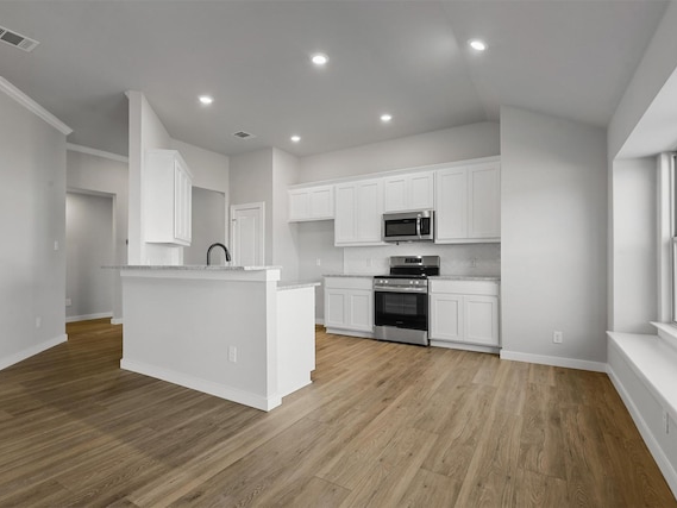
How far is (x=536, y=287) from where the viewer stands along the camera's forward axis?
3.77m

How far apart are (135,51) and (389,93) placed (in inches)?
98.0

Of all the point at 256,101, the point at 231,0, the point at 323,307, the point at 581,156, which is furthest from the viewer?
the point at 323,307

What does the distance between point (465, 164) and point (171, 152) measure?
139 inches

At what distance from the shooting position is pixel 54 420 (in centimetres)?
245

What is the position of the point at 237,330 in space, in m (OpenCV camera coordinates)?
(-0.78, 0.59, 2.78)

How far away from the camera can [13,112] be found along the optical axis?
3859mm

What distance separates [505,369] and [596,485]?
189 cm

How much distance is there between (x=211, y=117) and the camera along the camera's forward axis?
4.67 m

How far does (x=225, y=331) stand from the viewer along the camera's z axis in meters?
2.85

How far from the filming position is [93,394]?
2.94 m

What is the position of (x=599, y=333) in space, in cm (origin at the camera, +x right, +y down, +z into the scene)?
(254, 78, 350)

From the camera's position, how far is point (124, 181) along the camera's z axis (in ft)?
21.2

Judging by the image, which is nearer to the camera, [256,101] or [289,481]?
[289,481]

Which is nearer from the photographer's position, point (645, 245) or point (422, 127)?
point (645, 245)

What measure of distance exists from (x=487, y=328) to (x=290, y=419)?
8.72ft

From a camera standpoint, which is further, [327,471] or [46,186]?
[46,186]

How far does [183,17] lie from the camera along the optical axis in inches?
107

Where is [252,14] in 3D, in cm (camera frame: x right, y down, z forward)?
(-64, -179, 269)

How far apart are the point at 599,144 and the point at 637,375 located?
2.31m

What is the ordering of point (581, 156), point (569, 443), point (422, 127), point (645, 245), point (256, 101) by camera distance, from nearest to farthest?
point (569, 443)
point (645, 245)
point (581, 156)
point (256, 101)
point (422, 127)

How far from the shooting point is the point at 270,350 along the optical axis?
2639 mm

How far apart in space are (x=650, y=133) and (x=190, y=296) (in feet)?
12.0
